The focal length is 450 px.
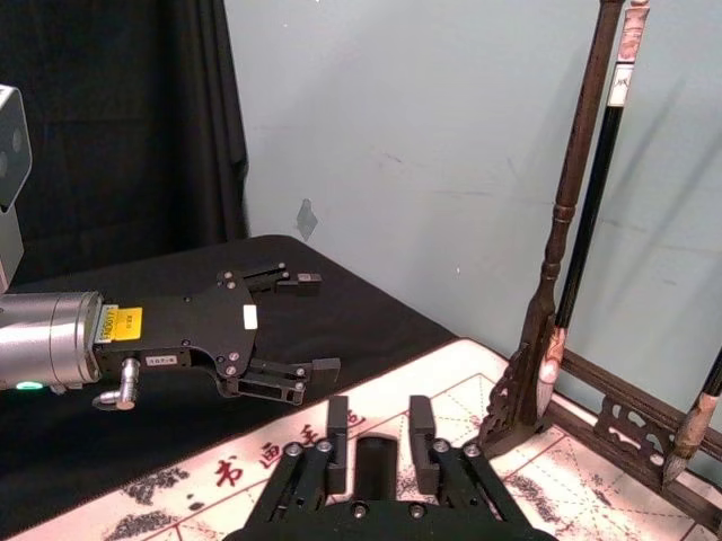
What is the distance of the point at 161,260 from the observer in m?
0.647

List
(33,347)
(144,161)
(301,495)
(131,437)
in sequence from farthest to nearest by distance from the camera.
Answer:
(144,161)
(131,437)
(33,347)
(301,495)

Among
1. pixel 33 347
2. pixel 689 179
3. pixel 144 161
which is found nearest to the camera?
pixel 33 347

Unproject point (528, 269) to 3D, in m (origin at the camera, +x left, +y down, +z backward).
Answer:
(-0.161, -0.001, -0.430)

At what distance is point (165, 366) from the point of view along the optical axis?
285 millimetres

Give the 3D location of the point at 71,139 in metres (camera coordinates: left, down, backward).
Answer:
(0.468, -0.213, -0.707)

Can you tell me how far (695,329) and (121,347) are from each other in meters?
0.406

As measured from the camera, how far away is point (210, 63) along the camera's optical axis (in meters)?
0.736

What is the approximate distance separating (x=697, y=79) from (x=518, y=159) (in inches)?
5.50

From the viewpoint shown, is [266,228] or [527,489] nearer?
[527,489]

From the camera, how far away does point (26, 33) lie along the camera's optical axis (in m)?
0.632

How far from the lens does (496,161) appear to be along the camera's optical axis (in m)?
0.421

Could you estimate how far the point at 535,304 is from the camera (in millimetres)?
320

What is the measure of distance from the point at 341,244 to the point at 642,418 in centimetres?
45.4

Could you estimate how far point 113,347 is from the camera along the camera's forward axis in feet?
0.880

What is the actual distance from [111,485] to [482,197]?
40.3 cm

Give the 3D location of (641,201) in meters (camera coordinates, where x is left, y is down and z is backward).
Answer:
(-0.216, -0.054, -0.340)

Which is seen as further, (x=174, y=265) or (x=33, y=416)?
(x=174, y=265)

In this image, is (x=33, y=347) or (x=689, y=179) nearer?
(x=33, y=347)

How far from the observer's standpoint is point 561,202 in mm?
287

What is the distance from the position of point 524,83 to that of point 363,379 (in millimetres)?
309

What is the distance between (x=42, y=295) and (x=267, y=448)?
19.5cm

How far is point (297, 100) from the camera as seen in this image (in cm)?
65.4
